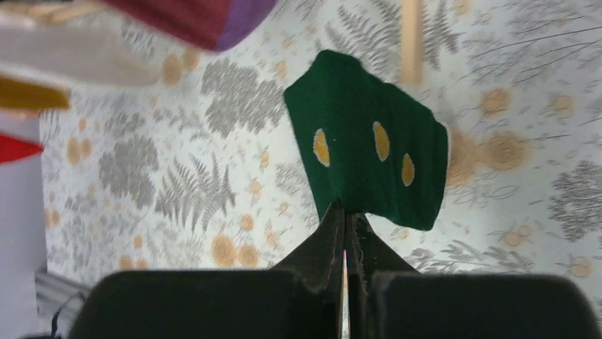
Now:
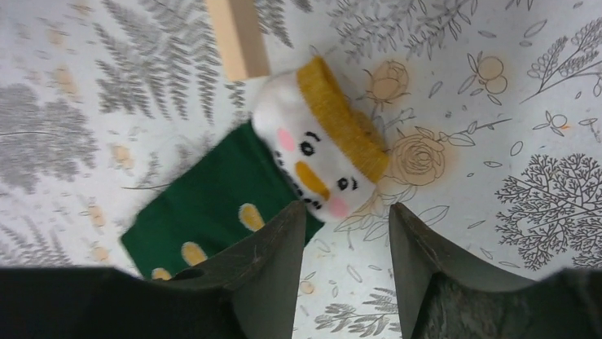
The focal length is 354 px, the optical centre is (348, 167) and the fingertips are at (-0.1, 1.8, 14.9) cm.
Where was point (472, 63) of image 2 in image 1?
[551, 97]
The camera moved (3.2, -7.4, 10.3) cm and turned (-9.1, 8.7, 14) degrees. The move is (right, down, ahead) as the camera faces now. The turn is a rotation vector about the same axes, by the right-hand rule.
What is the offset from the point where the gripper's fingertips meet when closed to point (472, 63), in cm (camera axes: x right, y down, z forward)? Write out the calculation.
Match in image 1: (551, 97)
Lens distortion: small
Without the rotation = (551, 97) rotated by (9.1, -8.7, -14) degrees = (465, 3)
Disparity in y = 3 - 63 = -60 px
Pixels from centre = 3 - 167 = -164 px
Depth = (focal length × move down - pixels from centre × move ahead) / disparity = (354 × (-7.4) - (-164) × 10.3) / (-60) = (-2619.6 - (-1689.2)) / (-60) = -930.4 / (-60) = 15.5 cm
Right of the camera = (x - centre x) × depth / focal length = (472 - 348) × 15.5 / 354 = 5.4 cm
Down from the camera = (y - centre y) × depth / focal length = (63 - 167) × 15.5 / 354 = -4.6 cm
Offset = (right, down, depth) - fingertips = (5.4, -4.6, 15.5) - (-0.1, 1.8, 14.9) = (5.5, -6.4, 0.6) cm
Would closing now pinch that exact spot? no
